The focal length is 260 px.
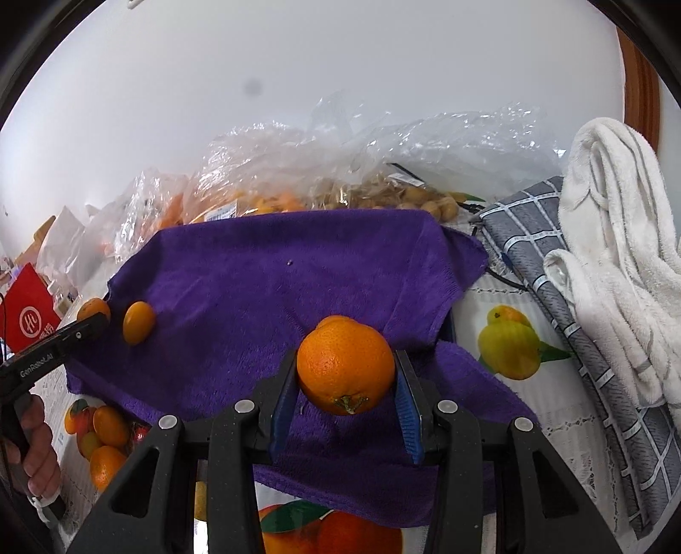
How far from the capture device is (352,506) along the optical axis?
8.7cm

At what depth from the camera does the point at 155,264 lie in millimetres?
257

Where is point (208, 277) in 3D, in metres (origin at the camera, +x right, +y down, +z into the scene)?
(-0.139, -0.013, 0.238)

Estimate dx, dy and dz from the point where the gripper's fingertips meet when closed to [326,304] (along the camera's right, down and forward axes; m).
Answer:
(-0.015, -0.026, 0.066)

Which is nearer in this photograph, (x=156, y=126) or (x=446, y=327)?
(x=446, y=327)

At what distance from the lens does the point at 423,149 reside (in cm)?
19.8

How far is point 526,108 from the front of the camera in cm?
17.7

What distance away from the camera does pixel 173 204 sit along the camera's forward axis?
0.297 meters

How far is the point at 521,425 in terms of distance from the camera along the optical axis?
61 millimetres

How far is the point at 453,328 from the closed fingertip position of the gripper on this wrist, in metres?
0.059

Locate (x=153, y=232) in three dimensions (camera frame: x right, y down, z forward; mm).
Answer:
(-264, -79, 282)

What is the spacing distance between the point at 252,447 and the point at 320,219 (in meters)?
0.205

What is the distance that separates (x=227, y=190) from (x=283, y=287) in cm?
17.5

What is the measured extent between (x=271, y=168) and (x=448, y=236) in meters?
0.214

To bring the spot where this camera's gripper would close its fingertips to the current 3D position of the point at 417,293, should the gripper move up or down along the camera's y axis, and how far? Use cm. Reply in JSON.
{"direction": "up", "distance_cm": 3.4}

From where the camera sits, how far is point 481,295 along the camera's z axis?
18.8 cm

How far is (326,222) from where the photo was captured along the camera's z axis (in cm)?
23.4

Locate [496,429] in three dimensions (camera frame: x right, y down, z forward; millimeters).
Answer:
(49, 45, 66)

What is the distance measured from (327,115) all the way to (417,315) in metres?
0.224

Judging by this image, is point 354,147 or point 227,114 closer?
point 354,147

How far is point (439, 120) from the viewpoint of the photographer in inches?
7.34

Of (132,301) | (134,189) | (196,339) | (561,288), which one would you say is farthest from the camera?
(134,189)

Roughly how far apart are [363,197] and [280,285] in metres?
0.125

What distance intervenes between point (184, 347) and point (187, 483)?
0.506 ft

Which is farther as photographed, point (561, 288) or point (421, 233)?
point (421, 233)

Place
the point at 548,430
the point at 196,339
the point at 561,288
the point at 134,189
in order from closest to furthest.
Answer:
the point at 548,430 → the point at 561,288 → the point at 196,339 → the point at 134,189

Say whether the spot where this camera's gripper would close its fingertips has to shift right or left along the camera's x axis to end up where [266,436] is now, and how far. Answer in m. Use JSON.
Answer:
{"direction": "left", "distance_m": 0.024}
